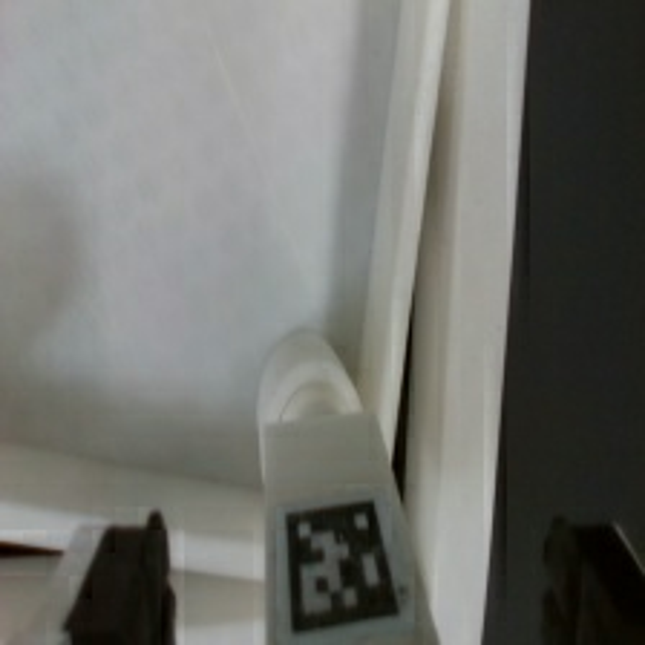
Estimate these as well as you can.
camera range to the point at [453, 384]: 147 mm
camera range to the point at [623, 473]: 199 mm
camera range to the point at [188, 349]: 156 mm
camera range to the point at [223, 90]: 150 mm
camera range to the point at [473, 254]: 144 mm
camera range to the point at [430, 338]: 146 mm
